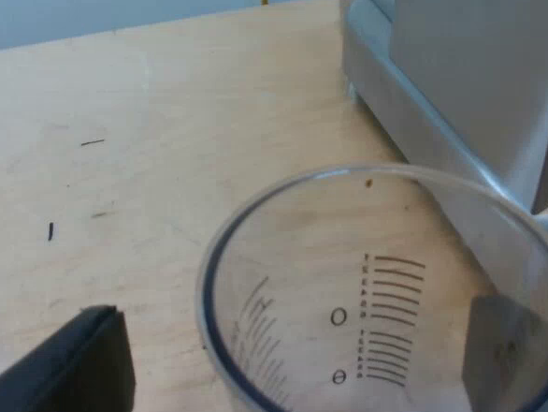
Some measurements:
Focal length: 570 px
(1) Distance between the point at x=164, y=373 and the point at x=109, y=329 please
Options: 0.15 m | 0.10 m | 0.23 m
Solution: 0.10 m
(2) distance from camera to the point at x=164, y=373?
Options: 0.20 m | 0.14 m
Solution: 0.20 m
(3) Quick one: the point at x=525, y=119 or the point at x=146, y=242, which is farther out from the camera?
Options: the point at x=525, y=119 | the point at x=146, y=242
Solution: the point at x=146, y=242
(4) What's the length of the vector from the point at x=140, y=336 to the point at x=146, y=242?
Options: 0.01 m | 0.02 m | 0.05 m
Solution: 0.05 m
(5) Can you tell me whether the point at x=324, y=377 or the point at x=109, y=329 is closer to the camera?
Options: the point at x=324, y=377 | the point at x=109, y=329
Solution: the point at x=109, y=329
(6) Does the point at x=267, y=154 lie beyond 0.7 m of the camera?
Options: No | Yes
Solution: No
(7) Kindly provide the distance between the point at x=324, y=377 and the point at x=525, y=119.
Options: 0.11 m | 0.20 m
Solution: 0.11 m
